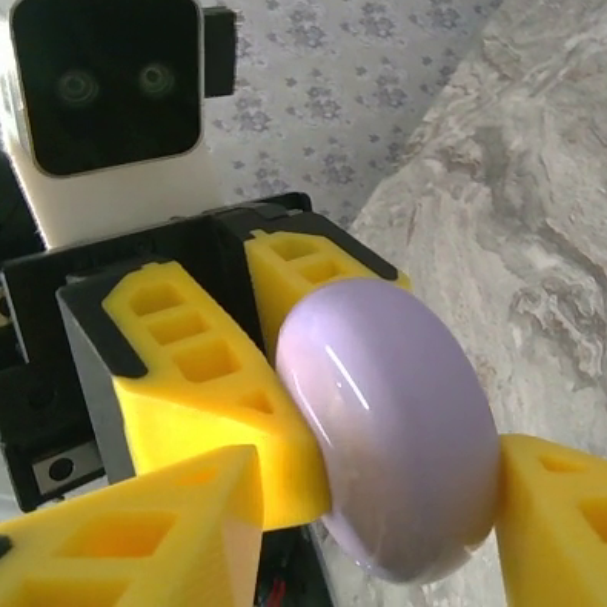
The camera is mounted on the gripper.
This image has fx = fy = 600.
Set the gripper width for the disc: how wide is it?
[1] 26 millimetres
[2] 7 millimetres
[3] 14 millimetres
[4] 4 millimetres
[1]
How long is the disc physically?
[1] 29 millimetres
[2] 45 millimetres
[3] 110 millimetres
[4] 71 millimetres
[2]
